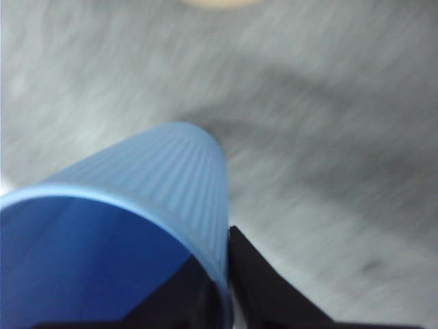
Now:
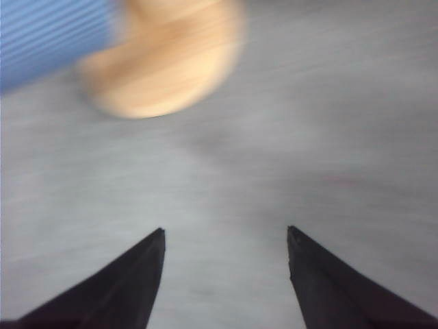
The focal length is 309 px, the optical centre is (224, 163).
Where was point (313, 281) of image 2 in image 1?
on the gripper
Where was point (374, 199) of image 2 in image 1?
out of view
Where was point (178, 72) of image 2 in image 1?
out of view
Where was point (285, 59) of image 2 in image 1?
out of view
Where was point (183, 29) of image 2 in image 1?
out of view
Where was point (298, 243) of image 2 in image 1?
on the gripper
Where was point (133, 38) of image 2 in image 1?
out of view
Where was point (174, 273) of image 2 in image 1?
[329, 245]
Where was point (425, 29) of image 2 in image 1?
out of view
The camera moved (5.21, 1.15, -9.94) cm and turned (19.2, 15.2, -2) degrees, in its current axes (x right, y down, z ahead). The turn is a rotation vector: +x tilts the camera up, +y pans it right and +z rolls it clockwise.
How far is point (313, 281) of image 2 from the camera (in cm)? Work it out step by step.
Match in image 1: it moves with the camera, so can't triangulate
Estimated depth ≈ 9.3 cm
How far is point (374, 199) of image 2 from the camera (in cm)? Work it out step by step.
Match in image 1: out of view, so can't triangulate
Estimated depth ≈ 24.2 cm
